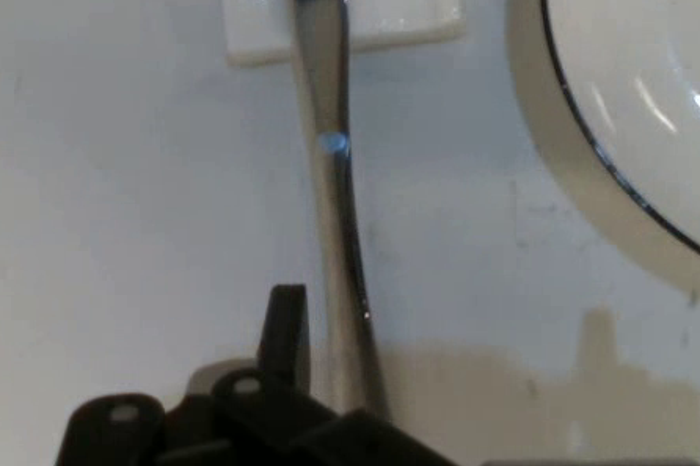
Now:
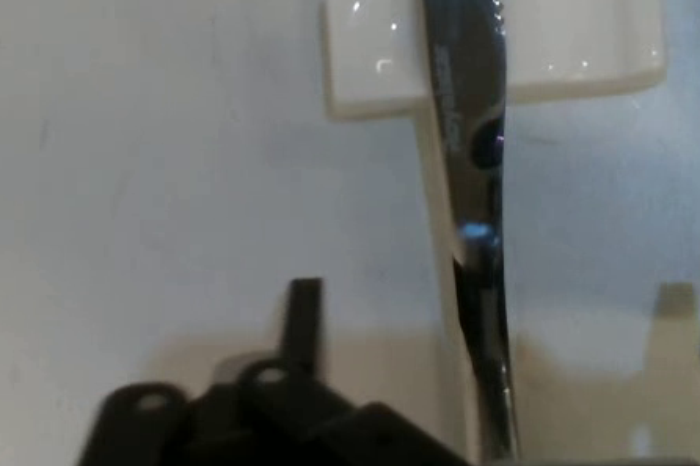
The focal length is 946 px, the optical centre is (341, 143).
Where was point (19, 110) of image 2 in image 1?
[0, 68]
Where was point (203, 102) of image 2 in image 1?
[136, 58]
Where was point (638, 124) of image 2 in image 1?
[453, 64]
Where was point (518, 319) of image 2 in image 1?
[368, 211]
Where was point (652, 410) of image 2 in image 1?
[463, 272]
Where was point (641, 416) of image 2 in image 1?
[455, 277]
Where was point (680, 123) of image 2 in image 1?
[483, 62]
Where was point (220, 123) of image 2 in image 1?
[149, 73]
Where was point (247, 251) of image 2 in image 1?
[171, 169]
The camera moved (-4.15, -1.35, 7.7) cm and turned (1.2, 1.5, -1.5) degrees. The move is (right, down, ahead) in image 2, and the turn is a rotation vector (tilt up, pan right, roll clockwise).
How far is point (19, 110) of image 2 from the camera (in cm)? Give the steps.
Same point in image 1: (0, 68)
Lens distortion: small
With the camera's turn undone = (0, 68) rotated by (-1.2, -1.5, 1.5) degrees = (-26, 78)
Shift in x = -26 − 19 = -45 px
Pixels from centre = -26 − 341 = -367 px
Depth = (focal length × move right − pixels from centre × move ahead) / shift = (946 × (-4.15) − (-367) × 7.7) / (-45) = (-3925.9 − (-2825.9)) / (-45) = -1100 / (-45) = 24.4 cm
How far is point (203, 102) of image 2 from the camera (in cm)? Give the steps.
Same point in image 1: (136, 58)
Lens distortion: small
With the camera's turn undone = (136, 58) rotated by (-1.2, -1.5, 1.5) degrees = (112, 72)
Shift in x = 112 − 203 = -91 px
Pixels from centre = 112 − 341 = -229 px
Depth = (focal length × move right − pixels from centre × move ahead) / shift = (946 × (-4.15) − (-229) × 7.7) / (-91) = (-3925.9 − (-1763.3)) / (-91) = -2162.6 / (-91) = 23.8 cm
